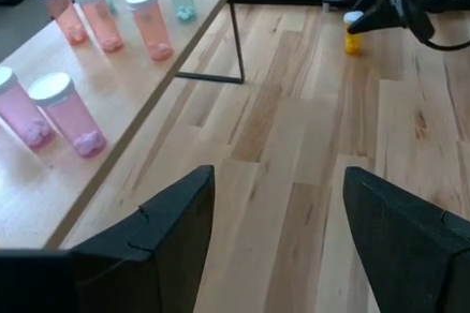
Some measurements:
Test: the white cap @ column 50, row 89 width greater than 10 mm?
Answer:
Yep.
